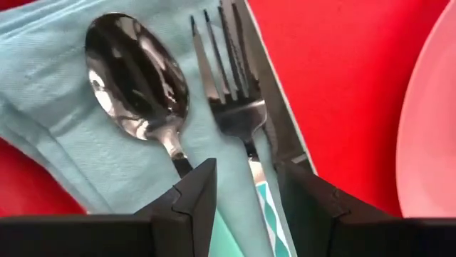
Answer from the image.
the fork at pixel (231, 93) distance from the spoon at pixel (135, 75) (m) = 0.050
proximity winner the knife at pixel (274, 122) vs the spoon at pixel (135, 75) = spoon
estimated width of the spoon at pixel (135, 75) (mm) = 41
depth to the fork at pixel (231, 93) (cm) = 12.7
